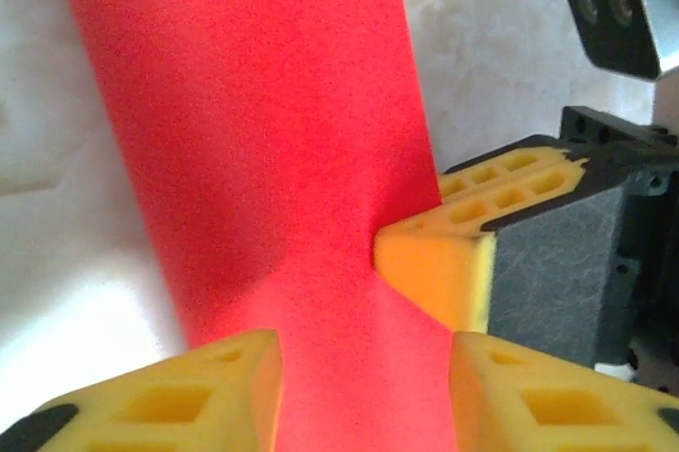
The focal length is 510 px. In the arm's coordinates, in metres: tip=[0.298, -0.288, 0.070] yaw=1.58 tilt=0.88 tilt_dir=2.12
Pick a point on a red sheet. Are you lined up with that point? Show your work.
Red sheet: at (240, 13)
Going straight down, the gripper lands at: (240, 304)
Error right in the image ≈ -0.004 m
Error up in the image ≈ 0.068 m
Image right, in the arm's axes = (cos(yaw), sin(yaw)) = (cos(1.58), sin(1.58)) = (-0.009, 1.000)
Image up, in the arm's axes = (-sin(yaw), cos(yaw)) = (-1.000, -0.009)
Move = error right × image right + error up × image up = -0.004 × (-0.009, 1.000) + 0.068 × (-1.000, -0.009) = (-0.068, -0.005) m
Target = tip + move = (0.298, -0.288) + (-0.068, -0.005) = (0.230, -0.293) m
Distance to move = √((-0.068)² + (-0.005)²) = 0.068 m
Lined up (within 0.02 m)? 0.068 ≥ 0.02, so no
